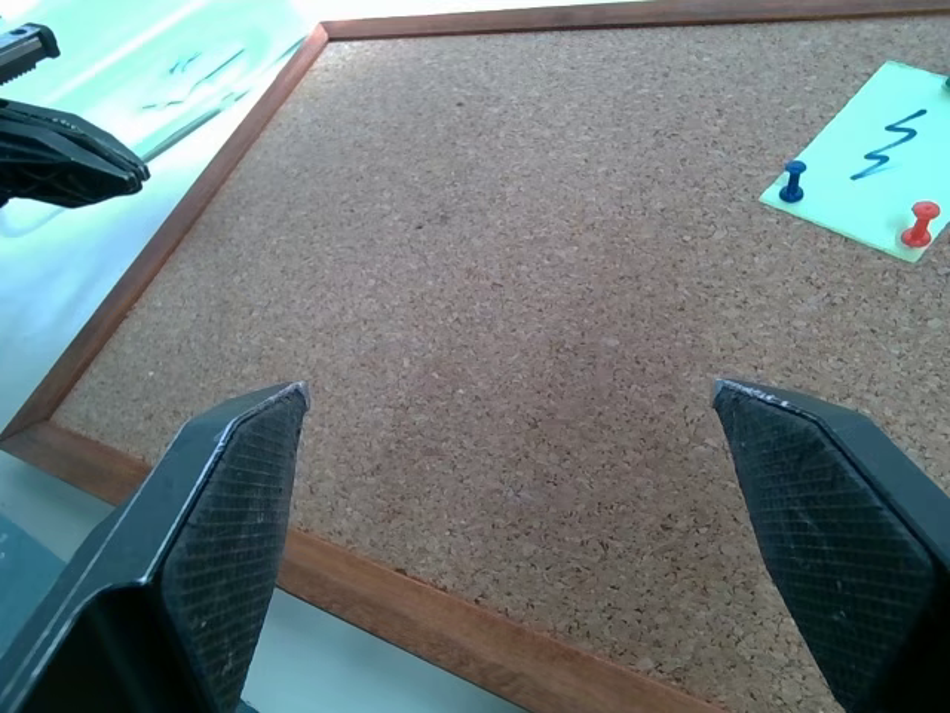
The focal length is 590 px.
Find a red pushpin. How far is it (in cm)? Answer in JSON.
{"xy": [921, 228], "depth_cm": 17.5}
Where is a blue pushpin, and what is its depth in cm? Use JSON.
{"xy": [793, 181], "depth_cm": 19.7}
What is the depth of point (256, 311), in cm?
25.6
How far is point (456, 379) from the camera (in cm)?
20.7
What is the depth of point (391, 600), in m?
0.172
